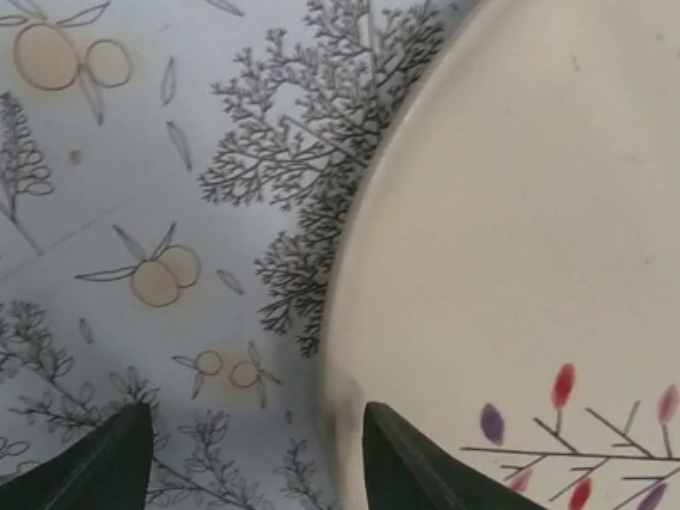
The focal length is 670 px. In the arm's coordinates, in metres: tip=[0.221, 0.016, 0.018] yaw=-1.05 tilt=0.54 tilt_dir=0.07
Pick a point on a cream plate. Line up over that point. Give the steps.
Cream plate: pixel (570, 289)
Where the gripper would land: (245, 398)
Offset right in the picture: about 0.078 m
Offset up in the picture: about 0.023 m
Picture right, in the arm's axes = (cos(yaw), sin(yaw)) = (cos(-1.05), sin(-1.05)) = (0.498, -0.867)
Picture up, in the arm's axes = (-sin(yaw), cos(yaw)) = (0.867, 0.498)
Move = offset right * picture right + offset up * picture up = 0.078 * (0.498, -0.867) + 0.023 * (0.867, 0.498) = (0.059, -0.056) m
Target = tip + move = (0.221, 0.016) + (0.059, -0.056) = (0.280, -0.040) m
Length of the move = sqrt(0.059^2 + (-0.056)^2) = 0.081 m
Lined up before moving (within 0.02 m)? 0.081 >= 0.02, so no
